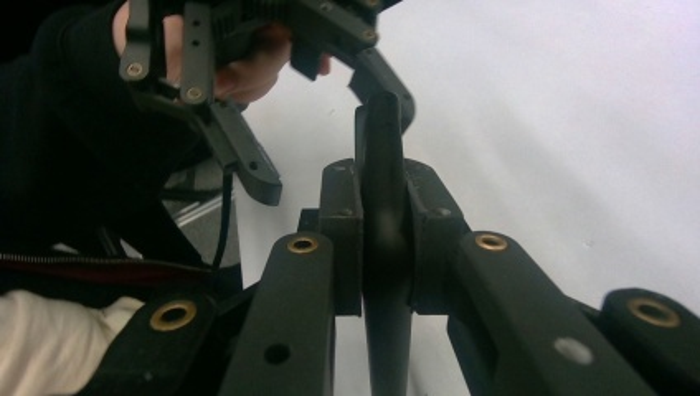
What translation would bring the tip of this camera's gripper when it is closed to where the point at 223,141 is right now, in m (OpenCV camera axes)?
(-0.055, -0.027, 0.020)

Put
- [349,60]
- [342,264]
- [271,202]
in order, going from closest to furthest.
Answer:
[342,264]
[271,202]
[349,60]

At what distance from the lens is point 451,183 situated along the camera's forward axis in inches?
11.34

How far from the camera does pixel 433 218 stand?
0.253 ft

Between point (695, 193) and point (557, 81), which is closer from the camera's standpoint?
point (695, 193)

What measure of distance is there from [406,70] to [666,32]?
0.22 metres

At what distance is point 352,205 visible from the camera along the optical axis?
0.08m

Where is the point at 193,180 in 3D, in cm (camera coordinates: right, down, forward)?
(-62.8, -6.8, 144.7)

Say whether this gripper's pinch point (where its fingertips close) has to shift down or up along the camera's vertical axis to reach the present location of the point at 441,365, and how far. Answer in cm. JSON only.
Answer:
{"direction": "down", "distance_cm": 9.5}

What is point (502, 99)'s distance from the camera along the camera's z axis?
1.047 feet

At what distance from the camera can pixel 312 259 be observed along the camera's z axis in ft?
0.23

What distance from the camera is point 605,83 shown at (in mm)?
288

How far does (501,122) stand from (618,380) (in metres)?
0.29

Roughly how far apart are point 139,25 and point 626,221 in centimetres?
28.1

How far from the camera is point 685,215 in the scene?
0.701 ft

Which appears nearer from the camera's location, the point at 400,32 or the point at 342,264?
the point at 342,264

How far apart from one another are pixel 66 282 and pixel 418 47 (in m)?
0.43

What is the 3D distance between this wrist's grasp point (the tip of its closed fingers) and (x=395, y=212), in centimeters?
2.7

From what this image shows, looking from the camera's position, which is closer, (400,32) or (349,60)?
(349,60)

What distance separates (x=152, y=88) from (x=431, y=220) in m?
0.12

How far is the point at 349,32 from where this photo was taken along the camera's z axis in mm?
162

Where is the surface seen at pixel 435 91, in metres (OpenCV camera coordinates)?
(0.085, -0.106, 0.358)

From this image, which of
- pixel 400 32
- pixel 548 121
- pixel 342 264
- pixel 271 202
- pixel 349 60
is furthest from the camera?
pixel 400 32

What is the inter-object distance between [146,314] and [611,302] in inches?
3.11

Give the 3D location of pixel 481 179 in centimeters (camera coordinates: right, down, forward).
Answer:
(10.3, -1.5, 28.0)

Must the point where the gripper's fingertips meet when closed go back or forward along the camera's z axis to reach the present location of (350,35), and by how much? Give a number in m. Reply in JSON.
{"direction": "forward", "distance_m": 0.050}

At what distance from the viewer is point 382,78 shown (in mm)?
163
